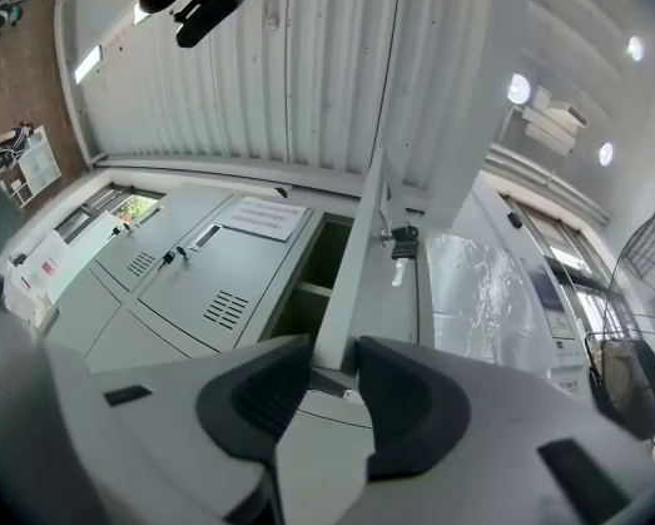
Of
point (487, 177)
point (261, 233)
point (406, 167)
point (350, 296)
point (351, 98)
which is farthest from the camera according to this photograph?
point (487, 177)

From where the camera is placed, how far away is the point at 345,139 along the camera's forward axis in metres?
1.298

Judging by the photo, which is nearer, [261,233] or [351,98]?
[261,233]

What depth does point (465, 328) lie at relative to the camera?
393 mm

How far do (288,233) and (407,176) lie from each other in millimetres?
1344

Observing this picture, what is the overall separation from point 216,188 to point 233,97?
136.7cm

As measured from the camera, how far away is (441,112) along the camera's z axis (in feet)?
3.077

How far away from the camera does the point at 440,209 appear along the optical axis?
124.7cm

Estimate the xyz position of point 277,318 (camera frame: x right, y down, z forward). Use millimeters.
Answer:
(-92, 105, 339)

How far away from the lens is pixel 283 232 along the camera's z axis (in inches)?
18.21

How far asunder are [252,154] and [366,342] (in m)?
2.008

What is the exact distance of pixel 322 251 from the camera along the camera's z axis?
0.593m

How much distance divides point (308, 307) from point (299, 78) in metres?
1.569

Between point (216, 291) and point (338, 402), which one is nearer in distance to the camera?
point (338, 402)

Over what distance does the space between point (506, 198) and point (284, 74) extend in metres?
3.980

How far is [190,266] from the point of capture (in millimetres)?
378

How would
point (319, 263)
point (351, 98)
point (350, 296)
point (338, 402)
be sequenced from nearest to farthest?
point (350, 296), point (338, 402), point (319, 263), point (351, 98)

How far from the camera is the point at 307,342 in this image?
0.103 meters

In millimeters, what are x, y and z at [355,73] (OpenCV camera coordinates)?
(180, -1265, 903)

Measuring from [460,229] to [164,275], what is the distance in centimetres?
170.6

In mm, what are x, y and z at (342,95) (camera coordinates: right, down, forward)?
(102, -1188, 1053)

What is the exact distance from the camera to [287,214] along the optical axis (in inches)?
20.15

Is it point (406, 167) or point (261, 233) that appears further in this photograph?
point (406, 167)
